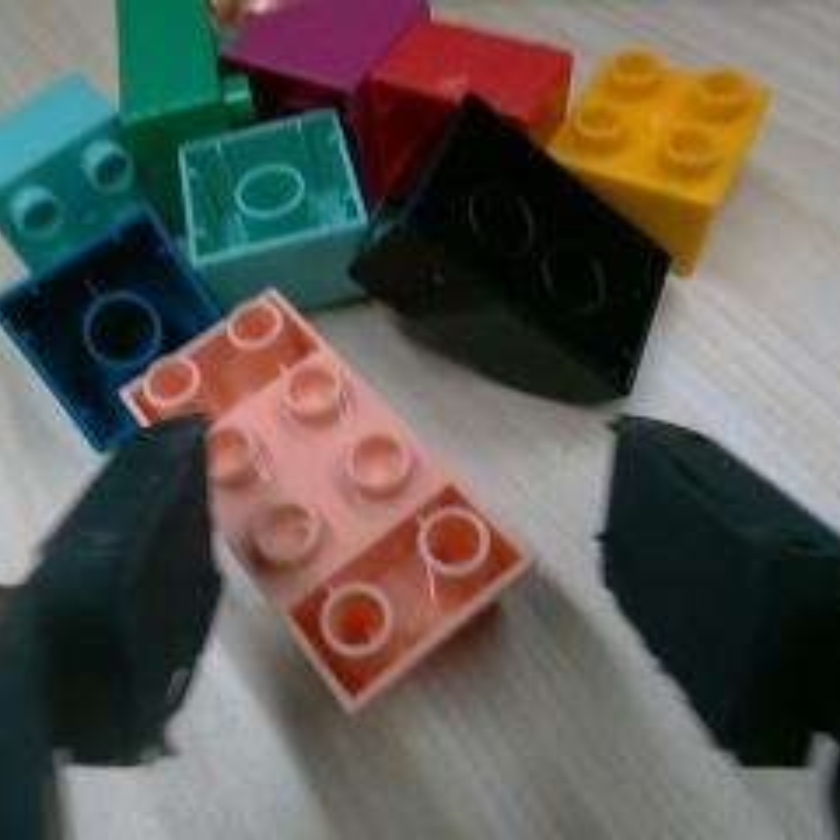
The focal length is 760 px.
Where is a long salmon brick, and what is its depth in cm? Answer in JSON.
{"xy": [334, 502], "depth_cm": 11.0}
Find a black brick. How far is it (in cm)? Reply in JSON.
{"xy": [516, 264], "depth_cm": 12.4}
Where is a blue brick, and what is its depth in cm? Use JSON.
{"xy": [85, 323], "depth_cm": 13.2}
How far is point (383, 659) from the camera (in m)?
0.099
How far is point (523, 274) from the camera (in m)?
0.124
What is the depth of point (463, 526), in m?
0.104
